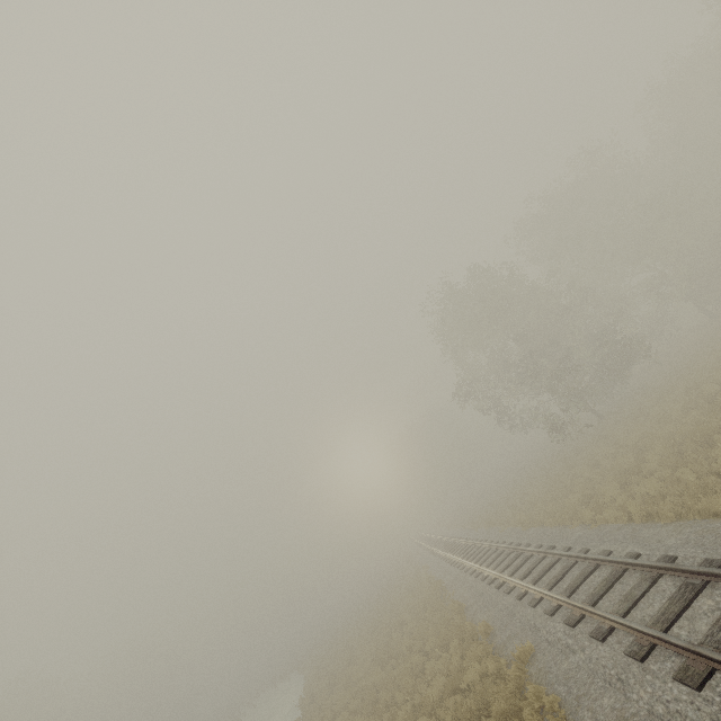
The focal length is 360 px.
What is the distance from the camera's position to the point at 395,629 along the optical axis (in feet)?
68.8

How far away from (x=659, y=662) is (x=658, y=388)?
23.3 meters

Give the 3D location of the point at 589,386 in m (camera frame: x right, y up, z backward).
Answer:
(16.22, -1.87, -25.50)

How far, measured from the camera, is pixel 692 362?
23.6 meters

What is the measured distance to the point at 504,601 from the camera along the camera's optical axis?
12.6 meters

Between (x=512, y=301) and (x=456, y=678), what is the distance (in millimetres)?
25421

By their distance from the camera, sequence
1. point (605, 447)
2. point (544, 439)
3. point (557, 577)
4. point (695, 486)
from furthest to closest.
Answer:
1. point (544, 439)
2. point (605, 447)
3. point (557, 577)
4. point (695, 486)

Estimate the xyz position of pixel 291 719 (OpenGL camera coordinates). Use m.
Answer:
(-4.62, -23.95, -24.06)

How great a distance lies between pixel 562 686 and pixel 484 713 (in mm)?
2548

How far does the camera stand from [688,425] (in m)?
15.4

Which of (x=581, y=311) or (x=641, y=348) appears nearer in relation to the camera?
(x=641, y=348)

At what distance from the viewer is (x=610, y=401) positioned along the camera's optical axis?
34.0 meters

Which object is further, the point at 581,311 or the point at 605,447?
the point at 581,311

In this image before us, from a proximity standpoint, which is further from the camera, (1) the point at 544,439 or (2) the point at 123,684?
(2) the point at 123,684

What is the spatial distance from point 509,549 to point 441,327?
64.4 feet

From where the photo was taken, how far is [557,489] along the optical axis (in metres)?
20.8

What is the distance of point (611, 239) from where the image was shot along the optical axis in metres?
32.2

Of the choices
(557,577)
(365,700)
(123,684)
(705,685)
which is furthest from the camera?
(123,684)

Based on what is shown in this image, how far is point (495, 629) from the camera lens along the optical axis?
38.4 feet

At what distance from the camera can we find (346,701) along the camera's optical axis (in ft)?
54.1
